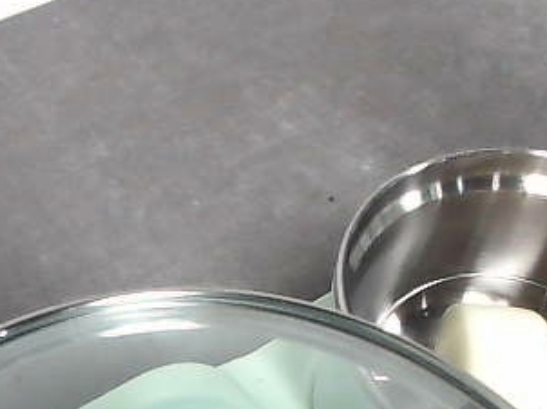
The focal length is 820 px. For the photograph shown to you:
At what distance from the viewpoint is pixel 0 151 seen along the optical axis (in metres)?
0.540

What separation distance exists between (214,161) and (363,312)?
232 mm

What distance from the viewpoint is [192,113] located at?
578mm

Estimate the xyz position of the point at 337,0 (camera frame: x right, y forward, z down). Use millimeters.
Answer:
(49, 675, -158)

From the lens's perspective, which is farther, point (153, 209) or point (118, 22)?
point (118, 22)

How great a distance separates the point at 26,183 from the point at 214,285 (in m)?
0.146

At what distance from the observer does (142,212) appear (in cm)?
51.0

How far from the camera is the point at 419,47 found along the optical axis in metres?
0.641

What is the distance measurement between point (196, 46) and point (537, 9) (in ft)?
0.875

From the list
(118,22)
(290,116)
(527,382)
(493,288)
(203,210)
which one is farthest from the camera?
(118,22)

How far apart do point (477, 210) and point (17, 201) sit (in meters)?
0.288

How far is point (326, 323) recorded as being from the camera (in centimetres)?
19.0

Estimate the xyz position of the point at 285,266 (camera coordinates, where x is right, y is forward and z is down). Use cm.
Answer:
(0.7, 49.0, 3.7)

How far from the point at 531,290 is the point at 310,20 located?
34.1 centimetres

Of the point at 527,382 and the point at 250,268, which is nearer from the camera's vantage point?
the point at 527,382

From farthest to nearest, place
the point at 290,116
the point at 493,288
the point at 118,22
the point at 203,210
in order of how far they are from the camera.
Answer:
the point at 118,22
the point at 290,116
the point at 203,210
the point at 493,288

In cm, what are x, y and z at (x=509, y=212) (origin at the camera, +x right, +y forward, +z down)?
(10.1, 36.7, 0.4)

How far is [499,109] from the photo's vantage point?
0.600 meters

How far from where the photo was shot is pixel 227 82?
1.973 feet

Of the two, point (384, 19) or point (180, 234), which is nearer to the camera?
point (180, 234)

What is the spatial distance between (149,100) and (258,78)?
81 mm

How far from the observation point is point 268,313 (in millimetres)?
191

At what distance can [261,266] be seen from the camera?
488mm
